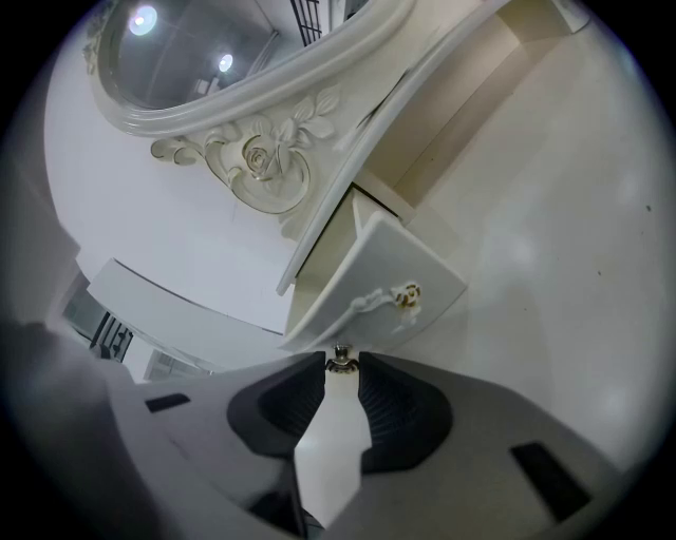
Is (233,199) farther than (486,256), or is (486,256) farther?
(233,199)

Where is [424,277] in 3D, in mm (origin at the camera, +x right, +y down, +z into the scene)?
(51, 3, 92)

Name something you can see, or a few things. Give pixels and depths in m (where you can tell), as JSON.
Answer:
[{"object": "mirror", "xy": [190, 41]}, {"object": "drawer", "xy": [373, 277], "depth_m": 0.089}]

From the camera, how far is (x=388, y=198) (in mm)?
138

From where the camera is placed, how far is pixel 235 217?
0.324 m

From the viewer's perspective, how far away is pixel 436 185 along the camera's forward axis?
13.8 centimetres

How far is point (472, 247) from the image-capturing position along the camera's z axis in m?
0.093

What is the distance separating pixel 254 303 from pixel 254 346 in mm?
287

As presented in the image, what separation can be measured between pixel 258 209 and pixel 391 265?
23.9 cm

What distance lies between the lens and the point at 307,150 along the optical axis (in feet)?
0.597

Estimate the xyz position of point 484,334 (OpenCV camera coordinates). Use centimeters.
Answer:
(8.3, 3.6, 7.0)

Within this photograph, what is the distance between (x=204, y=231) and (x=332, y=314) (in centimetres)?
45.8

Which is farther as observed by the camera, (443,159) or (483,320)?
(443,159)

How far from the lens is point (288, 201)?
0.230 m

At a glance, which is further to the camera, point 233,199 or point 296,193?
point 233,199

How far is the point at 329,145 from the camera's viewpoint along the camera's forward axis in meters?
0.178

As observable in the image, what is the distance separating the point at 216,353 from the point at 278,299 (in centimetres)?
44.7

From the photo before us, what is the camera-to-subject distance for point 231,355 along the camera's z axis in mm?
618
